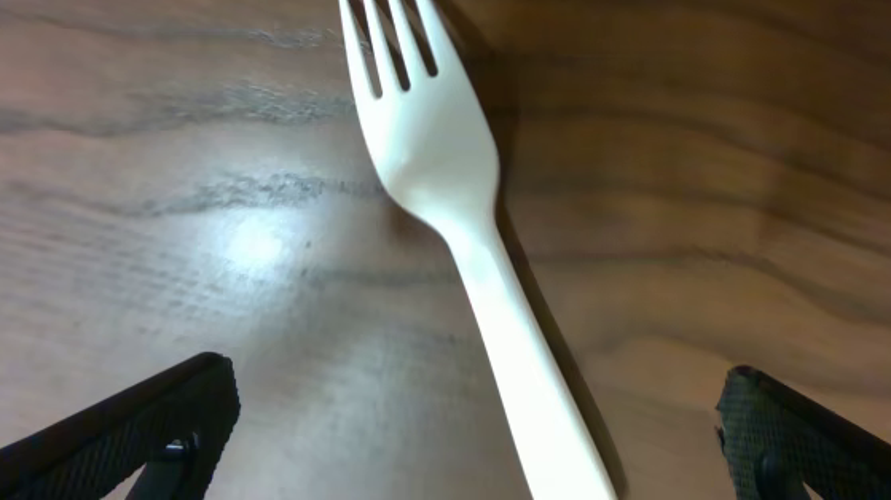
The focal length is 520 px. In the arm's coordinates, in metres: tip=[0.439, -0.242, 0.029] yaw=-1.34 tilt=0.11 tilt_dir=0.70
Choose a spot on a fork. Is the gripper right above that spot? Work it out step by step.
Fork: at (431, 144)
Spot straight below the gripper: (481, 303)
Offset right in the picture ~ -0.011 m
Offset up in the picture ~ 0.042 m
Picture right, in the arm's axes = (cos(yaw), sin(yaw)) = (cos(-1.34), sin(-1.34)) = (0.229, -0.973)
Picture up, in the arm's axes = (-sin(yaw), cos(yaw)) = (0.973, 0.229)
Move = offset right * picture right + offset up * picture up = -0.011 * (0.229, -0.973) + 0.042 * (0.973, 0.229) = (0.038, 0.020) m
Goal = tip + move = (0.439, -0.242) + (0.038, 0.020) = (0.477, -0.222) m
Length of the move = sqrt(0.038**2 + 0.020**2) = 0.043 m
Lined up (within 0.02 m)? 0.043 >= 0.02, so no
